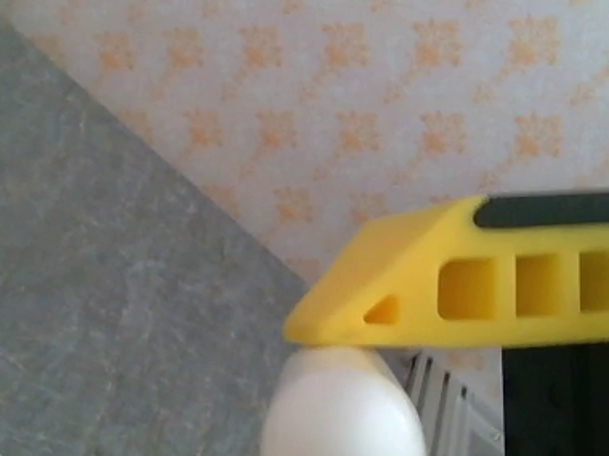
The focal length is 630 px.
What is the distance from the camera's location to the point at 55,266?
522mm

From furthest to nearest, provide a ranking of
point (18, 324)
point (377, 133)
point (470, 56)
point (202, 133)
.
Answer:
point (202, 133), point (377, 133), point (470, 56), point (18, 324)

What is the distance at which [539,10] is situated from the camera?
2.032 feet

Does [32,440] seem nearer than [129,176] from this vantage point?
Yes

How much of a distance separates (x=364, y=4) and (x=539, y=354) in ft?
1.840

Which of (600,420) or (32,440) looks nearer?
(600,420)

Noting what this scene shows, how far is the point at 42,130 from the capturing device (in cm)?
63.0

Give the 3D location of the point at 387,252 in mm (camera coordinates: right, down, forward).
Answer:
(14, 4, 109)

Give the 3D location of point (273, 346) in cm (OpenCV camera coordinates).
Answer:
(-3.2, 11.9, 62.6)

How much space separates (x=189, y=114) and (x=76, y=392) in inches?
15.93

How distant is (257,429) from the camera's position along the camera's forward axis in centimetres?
53.8

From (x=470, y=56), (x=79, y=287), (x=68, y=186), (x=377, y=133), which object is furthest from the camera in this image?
(x=377, y=133)

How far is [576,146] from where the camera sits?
0.657m

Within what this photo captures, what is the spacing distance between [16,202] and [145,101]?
10.62 inches

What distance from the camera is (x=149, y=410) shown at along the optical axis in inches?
18.95

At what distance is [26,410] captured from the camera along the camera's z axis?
1.372 ft

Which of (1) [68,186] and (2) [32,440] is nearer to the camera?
(2) [32,440]

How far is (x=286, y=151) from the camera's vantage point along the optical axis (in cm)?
74.4

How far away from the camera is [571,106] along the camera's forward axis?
64.4cm

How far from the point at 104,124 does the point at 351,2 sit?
29.7 centimetres

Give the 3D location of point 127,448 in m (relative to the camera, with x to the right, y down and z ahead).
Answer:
(-0.130, 0.162, 0.446)

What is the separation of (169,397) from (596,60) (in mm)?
504

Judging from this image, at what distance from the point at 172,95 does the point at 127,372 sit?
1.250ft
